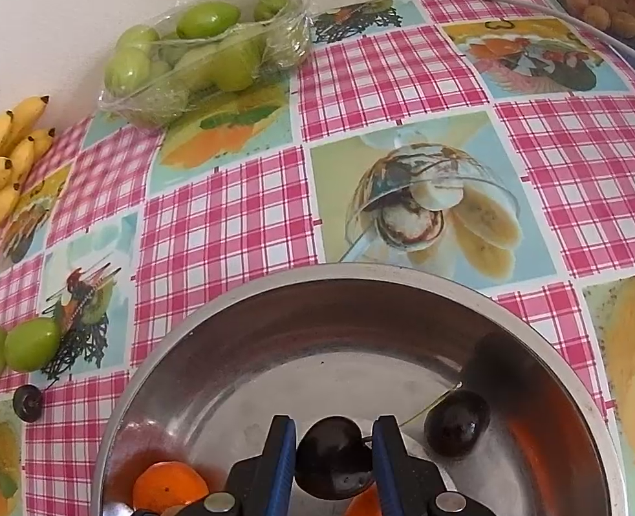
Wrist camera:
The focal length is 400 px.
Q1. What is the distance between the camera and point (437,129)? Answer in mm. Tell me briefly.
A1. Roughly 226 mm from the viewpoint.

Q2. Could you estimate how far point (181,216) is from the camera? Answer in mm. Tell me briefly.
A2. About 255 mm.

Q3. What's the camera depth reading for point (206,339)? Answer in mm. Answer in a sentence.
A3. It's 176 mm away.

